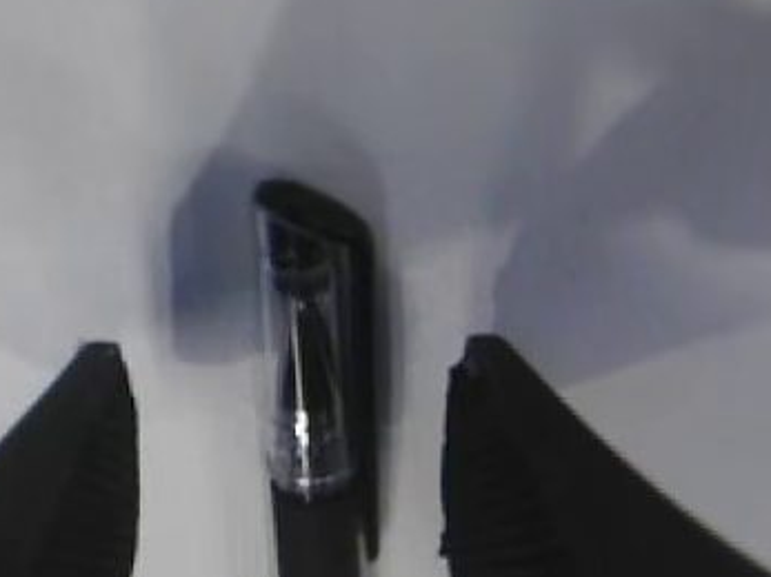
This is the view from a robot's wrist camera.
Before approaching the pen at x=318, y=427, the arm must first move 0.4 centimeters to the right and 0.9 centimeters down.
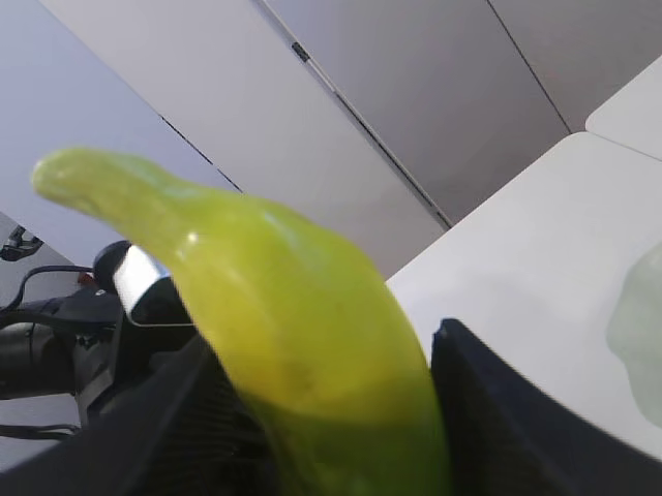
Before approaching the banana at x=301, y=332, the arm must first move 0.5 centimeters to the left and 1.8 centimeters up.
